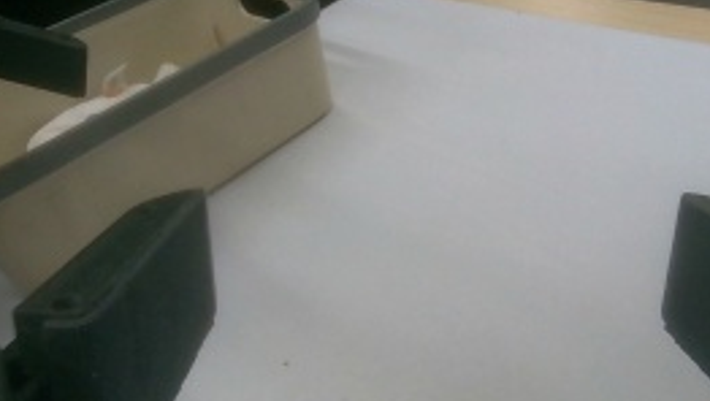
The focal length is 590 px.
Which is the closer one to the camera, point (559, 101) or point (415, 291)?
point (415, 291)

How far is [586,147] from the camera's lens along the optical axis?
35.3cm

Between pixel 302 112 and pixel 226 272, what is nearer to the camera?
pixel 226 272

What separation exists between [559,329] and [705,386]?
0.199ft

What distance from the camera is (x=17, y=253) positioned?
331 millimetres

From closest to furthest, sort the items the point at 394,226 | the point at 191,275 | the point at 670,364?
the point at 191,275 → the point at 670,364 → the point at 394,226

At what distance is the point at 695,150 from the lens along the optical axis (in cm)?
33.0

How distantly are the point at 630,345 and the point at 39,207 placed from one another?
300mm

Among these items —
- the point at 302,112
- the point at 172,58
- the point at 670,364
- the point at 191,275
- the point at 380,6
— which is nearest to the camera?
the point at 191,275

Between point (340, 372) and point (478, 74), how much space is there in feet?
0.876

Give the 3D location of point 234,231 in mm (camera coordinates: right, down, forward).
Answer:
(-73, 19, 367)

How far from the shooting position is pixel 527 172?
348mm

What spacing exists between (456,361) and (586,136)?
0.179m

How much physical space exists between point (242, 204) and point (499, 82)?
20.6 cm

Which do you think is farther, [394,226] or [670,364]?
[394,226]

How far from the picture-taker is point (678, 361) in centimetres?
23.8

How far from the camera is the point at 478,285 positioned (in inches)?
11.51

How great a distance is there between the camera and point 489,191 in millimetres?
344

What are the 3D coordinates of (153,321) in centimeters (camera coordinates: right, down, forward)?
(-2.1, 1.2, 6.2)

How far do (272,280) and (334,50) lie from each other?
0.274 m

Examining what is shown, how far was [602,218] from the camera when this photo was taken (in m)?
0.307

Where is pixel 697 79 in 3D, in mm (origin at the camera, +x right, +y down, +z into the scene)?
(231, -81, 381)

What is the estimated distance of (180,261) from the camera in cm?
6.9
